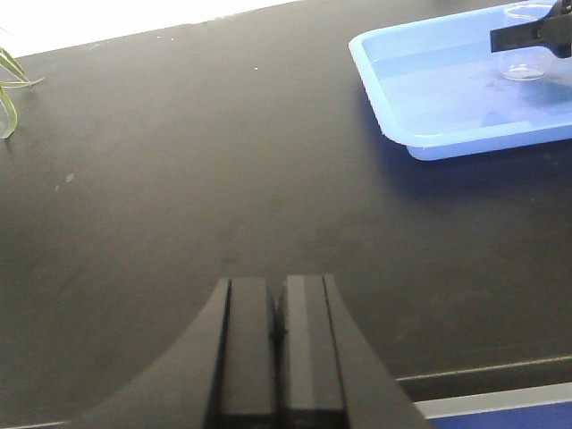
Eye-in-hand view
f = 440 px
Q: At what distance from the camera does point <261, 42> appear? Tell me briefly.
A: Point <261, 42> is at a depth of 664mm.
Q: Point <507, 248> — depth? Tell me briefly.
A: Point <507, 248> sits 274mm from the camera.
Q: Which is nearer in depth, point <191, 71> or point <559, 234>? Tell me briefly.
A: Of the two, point <191, 71> and point <559, 234>, the one nearest the camera is point <559, 234>.
